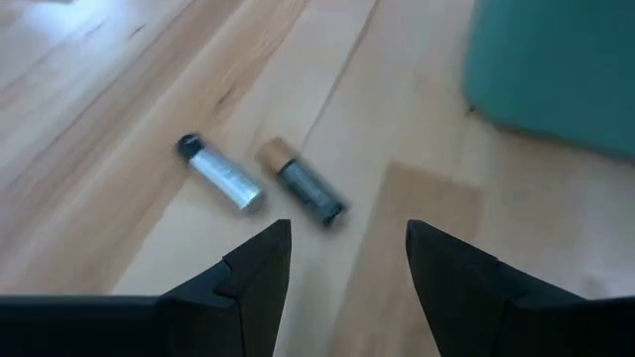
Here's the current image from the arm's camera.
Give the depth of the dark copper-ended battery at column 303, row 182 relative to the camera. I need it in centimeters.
Along the camera's viewing axis, the dark copper-ended battery at column 303, row 182 is 14 cm out.
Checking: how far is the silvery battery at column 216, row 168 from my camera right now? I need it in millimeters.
The depth of the silvery battery at column 216, row 168 is 145 mm.
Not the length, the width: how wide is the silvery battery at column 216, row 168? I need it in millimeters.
The true width of the silvery battery at column 216, row 168 is 13 mm.
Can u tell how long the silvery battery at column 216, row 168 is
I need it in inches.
The overall length of the silvery battery at column 216, row 168 works out to 2 in.
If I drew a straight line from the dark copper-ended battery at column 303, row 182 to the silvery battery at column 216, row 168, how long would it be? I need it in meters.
The straight-line distance between the dark copper-ended battery at column 303, row 182 and the silvery battery at column 216, row 168 is 0.04 m.
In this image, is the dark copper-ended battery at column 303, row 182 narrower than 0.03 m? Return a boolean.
True
